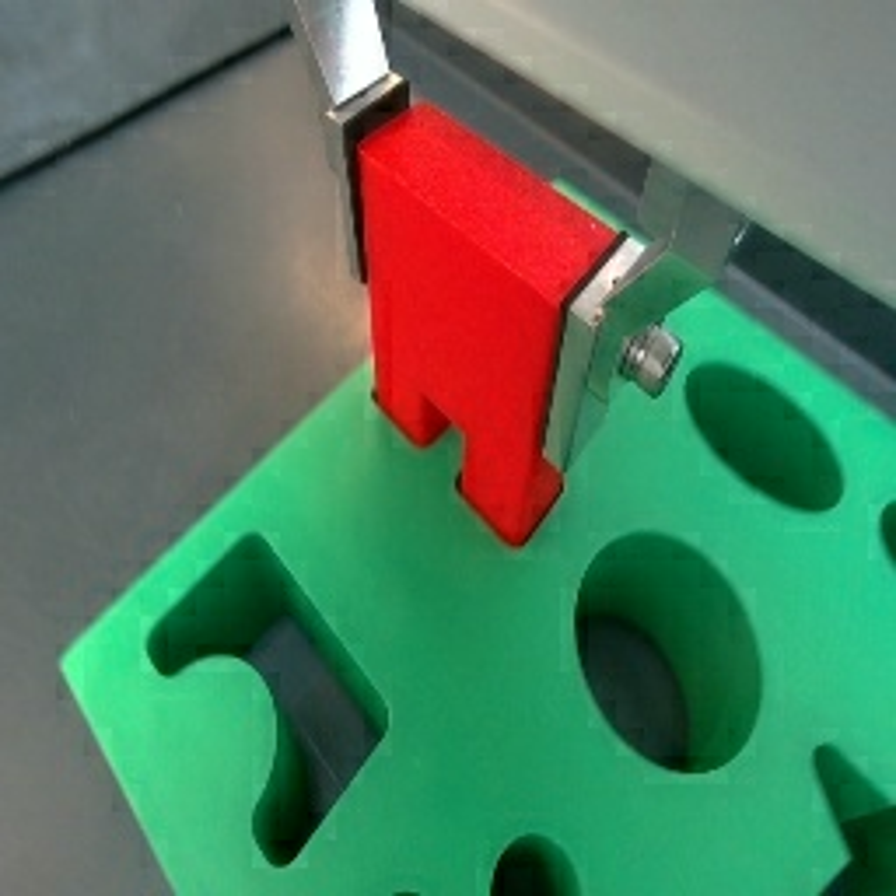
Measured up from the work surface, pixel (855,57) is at 16.6 cm.
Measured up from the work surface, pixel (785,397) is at 4.5 cm.
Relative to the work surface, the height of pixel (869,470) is 4.8 cm.
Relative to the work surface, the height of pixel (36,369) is 0.0 cm.
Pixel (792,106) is 16.1 cm above the work surface.
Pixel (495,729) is 4.9 cm above the work surface.
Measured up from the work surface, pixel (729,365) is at 4.6 cm.
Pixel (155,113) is 0.0 cm above the work surface.
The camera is 19.3 cm above the work surface.
